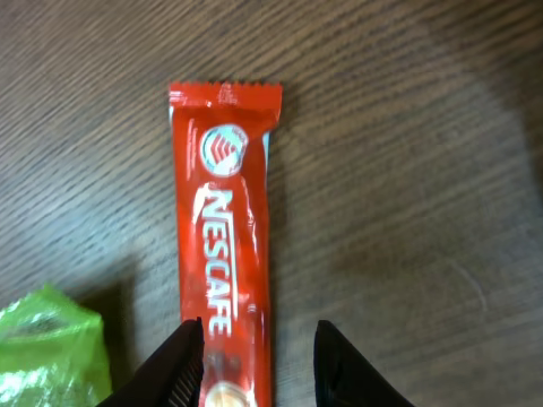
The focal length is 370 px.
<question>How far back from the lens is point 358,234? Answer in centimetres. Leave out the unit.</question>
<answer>11.4</answer>
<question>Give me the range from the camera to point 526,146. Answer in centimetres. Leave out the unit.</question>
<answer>10.2</answer>
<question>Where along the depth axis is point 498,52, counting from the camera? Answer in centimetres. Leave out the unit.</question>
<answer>10.0</answer>
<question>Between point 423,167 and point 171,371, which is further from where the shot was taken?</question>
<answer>point 423,167</answer>
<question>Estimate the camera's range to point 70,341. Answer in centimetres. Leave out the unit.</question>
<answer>12.3</answer>
